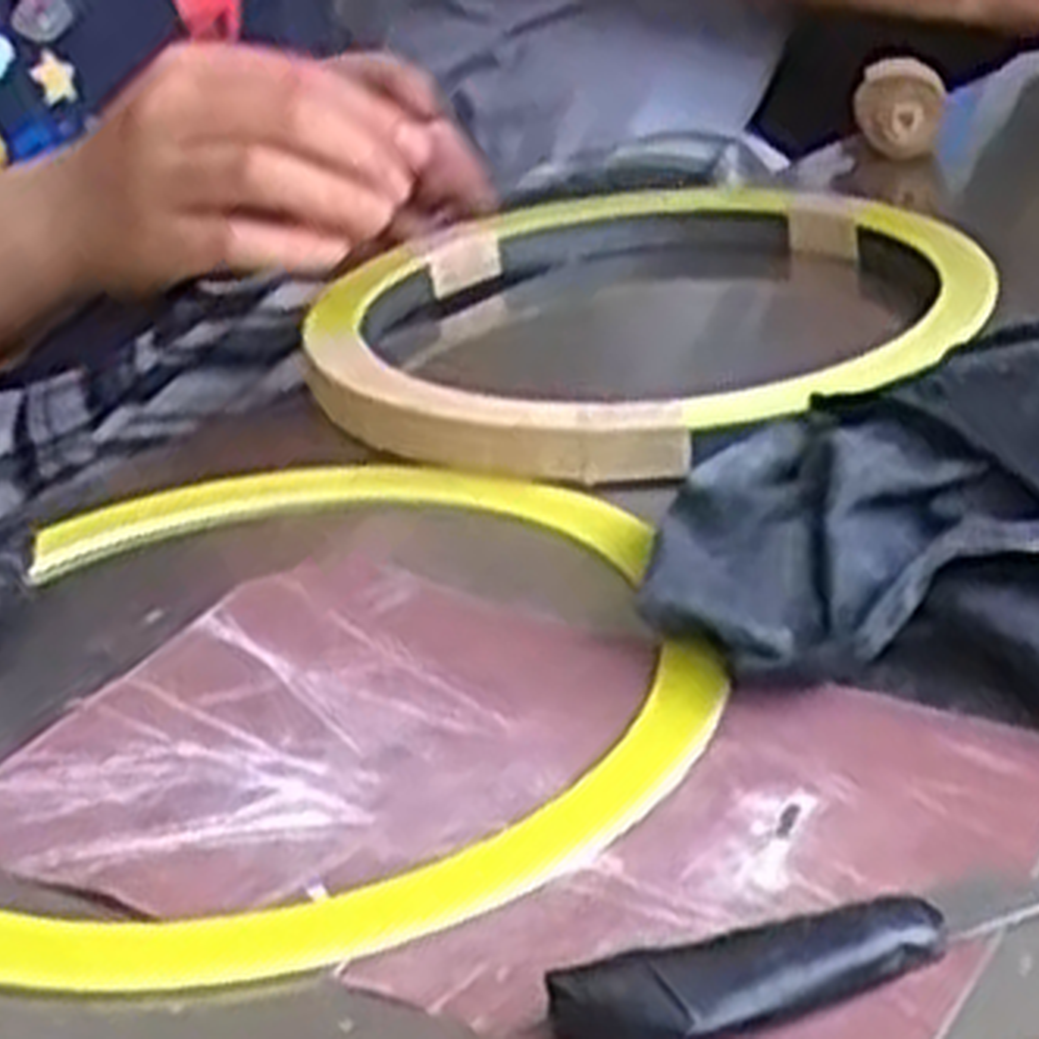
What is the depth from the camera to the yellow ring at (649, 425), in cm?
66.6
